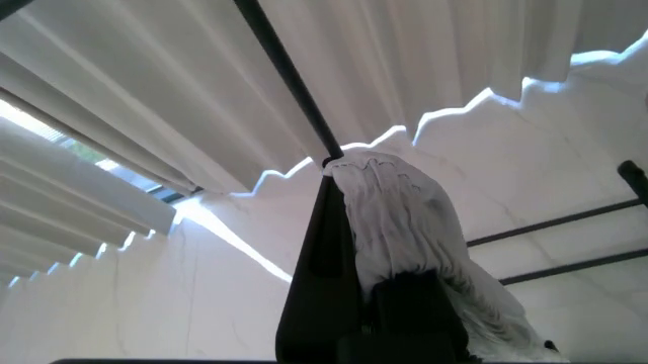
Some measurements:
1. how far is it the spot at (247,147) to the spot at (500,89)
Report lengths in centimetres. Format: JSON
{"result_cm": 106}
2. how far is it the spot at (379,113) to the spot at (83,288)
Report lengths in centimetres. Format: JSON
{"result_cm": 180}
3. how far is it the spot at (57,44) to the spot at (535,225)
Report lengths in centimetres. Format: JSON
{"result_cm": 158}
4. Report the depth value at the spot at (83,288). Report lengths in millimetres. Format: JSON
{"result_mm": 1760}
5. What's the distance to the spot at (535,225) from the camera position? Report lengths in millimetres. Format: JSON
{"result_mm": 1052}
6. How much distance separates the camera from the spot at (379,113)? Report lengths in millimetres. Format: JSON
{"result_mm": 1371}
